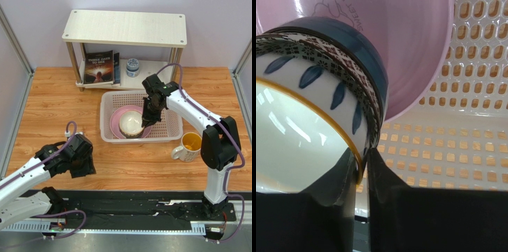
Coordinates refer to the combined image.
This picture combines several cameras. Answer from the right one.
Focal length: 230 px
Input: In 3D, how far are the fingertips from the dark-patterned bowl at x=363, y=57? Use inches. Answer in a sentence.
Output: Measured at the fingertips, my distance to the dark-patterned bowl at x=363, y=57 is 2.3 in.
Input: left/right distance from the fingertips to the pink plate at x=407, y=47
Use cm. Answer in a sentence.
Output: Centering the tool tip on the pink plate at x=407, y=47 calls for a sideways translation of 4.0 cm to the right.
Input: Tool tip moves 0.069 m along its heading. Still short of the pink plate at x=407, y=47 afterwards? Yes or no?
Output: Yes.
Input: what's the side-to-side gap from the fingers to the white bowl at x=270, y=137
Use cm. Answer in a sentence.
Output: Taken left-right from the claw, the white bowl at x=270, y=137 is located 6.6 cm to the left.
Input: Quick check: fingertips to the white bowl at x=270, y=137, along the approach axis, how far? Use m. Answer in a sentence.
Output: In the gripper's forward direction, the gap from the tips to the white bowl at x=270, y=137 measures 0.018 m.
